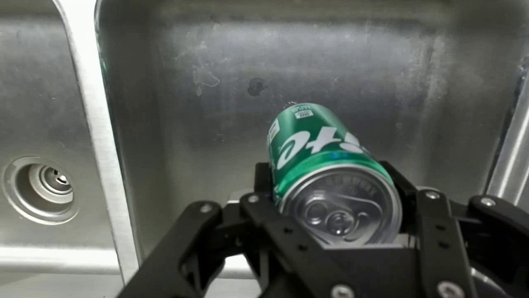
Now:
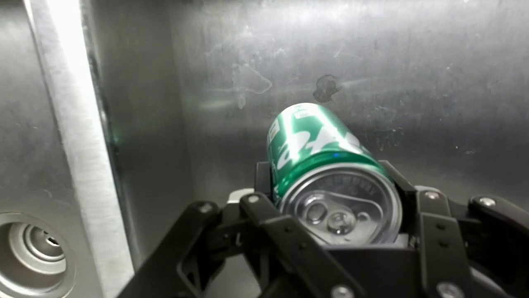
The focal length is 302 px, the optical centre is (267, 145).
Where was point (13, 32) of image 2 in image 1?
[39, 31]
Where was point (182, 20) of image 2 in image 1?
[159, 33]
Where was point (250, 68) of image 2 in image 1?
[205, 69]
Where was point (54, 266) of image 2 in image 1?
[62, 197]
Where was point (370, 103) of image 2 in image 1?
[285, 99]
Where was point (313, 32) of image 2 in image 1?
[247, 49]
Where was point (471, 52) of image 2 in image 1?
[350, 70]
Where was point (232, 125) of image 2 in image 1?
[192, 106]
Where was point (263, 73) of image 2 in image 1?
[214, 74]
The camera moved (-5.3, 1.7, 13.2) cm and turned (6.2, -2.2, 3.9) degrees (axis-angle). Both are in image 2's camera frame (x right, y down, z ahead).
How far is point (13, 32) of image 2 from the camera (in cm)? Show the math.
Same point in image 1: (39, 31)
Lens distortion: small
Without the rotation = (39, 31) rotated by (-6.2, 2.2, -3.9) degrees = (58, 84)
Parallax in y = 84 - 32 = 52 px
Pixels from centre = 84 - 145 = -61 px
Depth = (focal length * move down - pixels from centre * move ahead) / parallax = (302 * 1.7 - (-61) * 13.2) / 52 = (513.4 - (-805.2)) / 52 = 1318.6 / 52 = 25.4 cm
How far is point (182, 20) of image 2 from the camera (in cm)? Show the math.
Same point in image 1: (159, 33)
Lens distortion: small
Without the rotation = (159, 33) rotated by (-6.2, 2.2, -3.9) degrees = (169, 77)
Parallax in y = 77 - 20 = 57 px
Pixels from centre = 77 - 145 = -68 px
Depth = (focal length * move down - pixels from centre * move ahead) / parallax = (302 * 1.7 - (-68) * 13.2) / 57 = (513.4 - (-897.6)) / 57 = 1411 / 57 = 24.8 cm
